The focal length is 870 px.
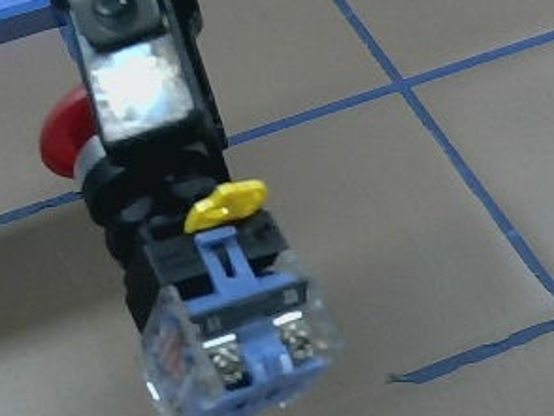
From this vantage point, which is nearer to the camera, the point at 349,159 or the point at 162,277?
the point at 162,277

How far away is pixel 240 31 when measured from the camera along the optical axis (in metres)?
0.784

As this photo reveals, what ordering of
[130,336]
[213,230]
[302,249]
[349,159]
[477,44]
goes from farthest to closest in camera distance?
[477,44], [349,159], [302,249], [130,336], [213,230]

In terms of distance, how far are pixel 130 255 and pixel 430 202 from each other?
0.434 meters

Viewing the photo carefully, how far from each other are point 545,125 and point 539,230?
0.106 metres

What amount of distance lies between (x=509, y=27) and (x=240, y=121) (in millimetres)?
256

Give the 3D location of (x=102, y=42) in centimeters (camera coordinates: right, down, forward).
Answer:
(-5.4, -5.1, 27.1)

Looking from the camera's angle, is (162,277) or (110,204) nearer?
(162,277)

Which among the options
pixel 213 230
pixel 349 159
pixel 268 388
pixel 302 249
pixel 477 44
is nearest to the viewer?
pixel 268 388

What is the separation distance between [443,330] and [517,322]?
5.1cm

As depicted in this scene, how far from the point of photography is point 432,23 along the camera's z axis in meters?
0.790

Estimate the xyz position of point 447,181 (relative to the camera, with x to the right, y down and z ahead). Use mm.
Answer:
(130, -20, 682)

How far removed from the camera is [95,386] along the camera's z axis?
574 millimetres

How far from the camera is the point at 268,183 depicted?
68.0cm

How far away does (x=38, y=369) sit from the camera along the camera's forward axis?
0.580 metres

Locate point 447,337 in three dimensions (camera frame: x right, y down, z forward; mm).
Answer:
(116, 89, 599)

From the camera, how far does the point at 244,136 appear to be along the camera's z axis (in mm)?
709

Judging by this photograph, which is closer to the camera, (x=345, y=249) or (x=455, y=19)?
(x=345, y=249)

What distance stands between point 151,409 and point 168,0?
1.164ft

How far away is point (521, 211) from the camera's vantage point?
2.180 ft

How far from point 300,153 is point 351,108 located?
0.064 m

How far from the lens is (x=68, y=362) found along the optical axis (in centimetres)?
58.5

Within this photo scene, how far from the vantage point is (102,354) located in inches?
23.16
